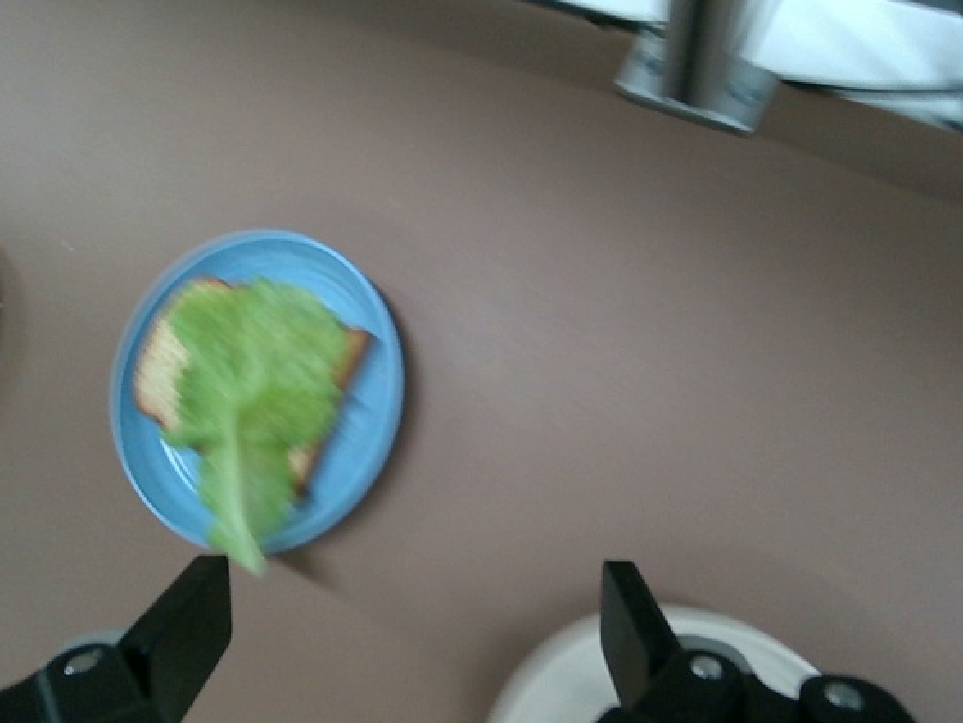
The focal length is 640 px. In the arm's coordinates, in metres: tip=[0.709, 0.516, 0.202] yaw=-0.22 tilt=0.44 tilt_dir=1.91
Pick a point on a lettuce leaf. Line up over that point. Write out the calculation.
Lettuce leaf: at (259, 397)
Where the gripper would land: (528, 535)
Error right in the image ≈ -0.140 m
Error up in the image ≈ 0.077 m
Image right, in the arm's axes = (cos(yaw), sin(yaw)) = (cos(-0.22), sin(-0.22)) = (0.976, -0.218)
Image up, in the arm's axes = (-sin(yaw), cos(yaw)) = (0.218, 0.976)
Move = error right · image right + error up · image up = -0.140 · (0.976, -0.218) + 0.077 · (0.218, 0.976) = (-0.120, 0.106) m
Goal = tip + move = (0.709, 0.516) + (-0.120, 0.106) = (0.589, 0.622) m
Distance to move = √((-0.120)² + 0.106²) = 0.160 m
Lined up to begin with (within 0.02 m)? 0.160 ≥ 0.02, so no
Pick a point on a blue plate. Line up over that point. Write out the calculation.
Blue plate: at (161, 471)
Where the gripper would land: (528, 535)
Error right in the image ≈ -0.225 m
Error up in the image ≈ 0.040 m
Image right, in the arm's axes = (cos(yaw), sin(yaw)) = (cos(-0.22), sin(-0.22)) = (0.976, -0.218)
Image up, in the arm's axes = (-sin(yaw), cos(yaw)) = (0.218, 0.976)
Move = error right · image right + error up · image up = -0.225 · (0.976, -0.218) + 0.040 · (0.218, 0.976) = (-0.211, 0.088) m
Goal = tip + move = (0.709, 0.516) + (-0.211, 0.088) = (0.498, 0.604) m
Distance to move = √((-0.211)² + 0.088²) = 0.229 m
Lined up to begin with (within 0.02 m)? 0.229 ≥ 0.02, so no
